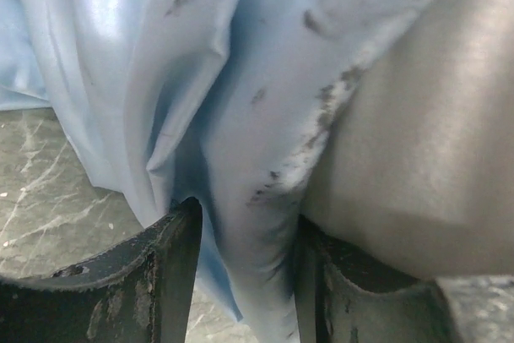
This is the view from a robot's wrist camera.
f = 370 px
Is the point at (494, 128) less than 16 centimeters from the gripper's fingertips? -> Yes.
Is the pillowcase at (138, 61) positioned less than 10 centimeters from the arm's fingertips? -> Yes.
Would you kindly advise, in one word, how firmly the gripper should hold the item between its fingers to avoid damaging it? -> Gently
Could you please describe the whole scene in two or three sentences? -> Light blue, folded cloth with dark smudges runs down the middle of the view, between two worn black gripper fingers. To the right is a smooth, slightly shiny greyish-beige item that I can't identify with certainty. Beneath them is a grey surface with pale, marble-like veins.
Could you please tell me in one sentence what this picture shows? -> A black two-fingered gripper is at a piece of light blue fabric with dark marks on it, above a grey marbled surface and beside a smooth greyish-beige item.
